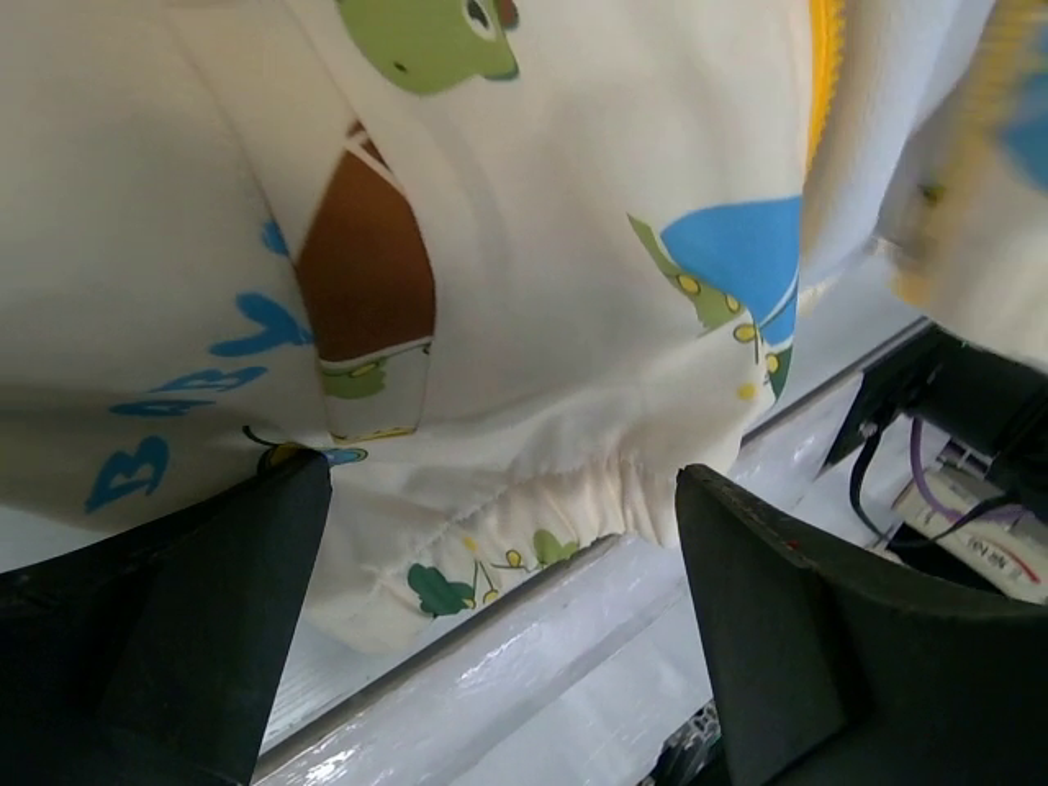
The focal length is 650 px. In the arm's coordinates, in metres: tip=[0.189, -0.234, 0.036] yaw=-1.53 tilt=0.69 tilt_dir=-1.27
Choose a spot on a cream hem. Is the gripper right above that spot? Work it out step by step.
Cream hem: at (542, 493)
Where the gripper would land: (462, 435)
Error right in the picture ≈ 0.024 m
Error up in the picture ≈ -0.035 m
Picture right, in the arm's axes = (cos(yaw), sin(yaw)) = (cos(-1.53), sin(-1.53)) = (0.041, -0.999)
Picture up, in the arm's axes = (-sin(yaw), cos(yaw)) = (0.999, 0.041)
Move = error right × picture right + error up × picture up = 0.024 × (0.041, -0.999) + (-0.035) × (0.999, 0.041) = (-0.034, -0.025) m
Target = tip + move = (0.189, -0.234) + (-0.034, -0.025) = (0.155, -0.259) m
Distance to move = √((-0.034)² + (-0.025)²) = 0.042 m
Lined up (within 0.02 m)? 0.042 ≥ 0.02, so no
